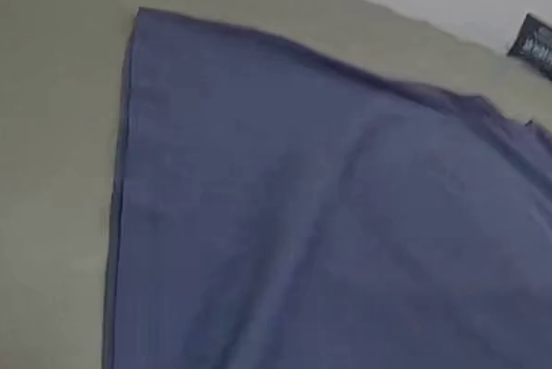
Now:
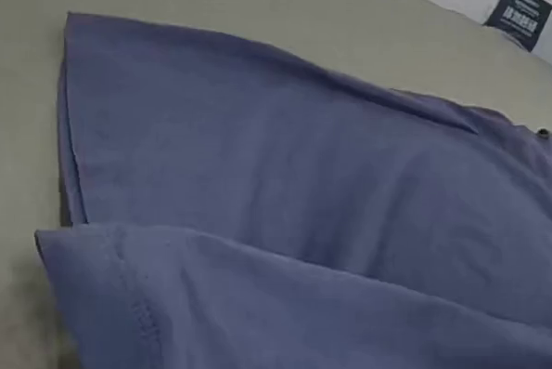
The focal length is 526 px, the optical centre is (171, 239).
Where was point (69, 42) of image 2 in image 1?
[137, 28]
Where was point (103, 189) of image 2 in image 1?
[158, 107]
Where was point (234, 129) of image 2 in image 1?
[253, 86]
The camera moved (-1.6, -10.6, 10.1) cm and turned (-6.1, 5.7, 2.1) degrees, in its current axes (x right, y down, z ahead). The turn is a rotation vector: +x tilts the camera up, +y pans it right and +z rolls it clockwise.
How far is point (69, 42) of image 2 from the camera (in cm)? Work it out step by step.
In image 1: (137, 28)
Lens distortion: too large to triangulate
Depth by eye ~ 33.2 cm
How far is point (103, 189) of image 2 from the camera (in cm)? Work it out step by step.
In image 1: (158, 107)
Lens distortion: small
Without the rotation = (158, 107) rotated by (6.1, -5.7, -2.1) degrees = (98, 46)
Disparity in y = 46 - 189 = -143 px
Pixels from centre = 46 - 239 = -193 px
Depth = (focal length * move down - pixels from centre * move ahead) / disparity = (526 * (-10.6) - (-193) * 10.1) / (-143) = (-5575.6 - (-1949.3)) / (-143) = -3626.3 / (-143) = 25.4 cm
